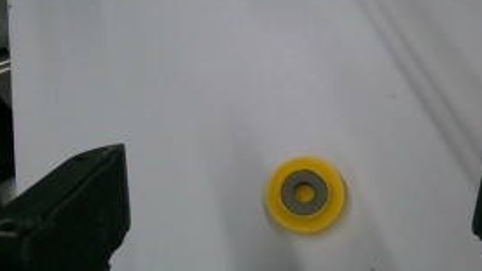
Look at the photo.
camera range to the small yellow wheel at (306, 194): 15.0 centimetres
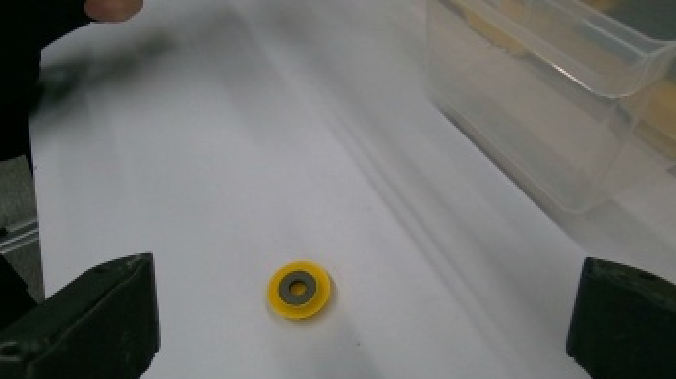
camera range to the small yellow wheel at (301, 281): 20.4 centimetres
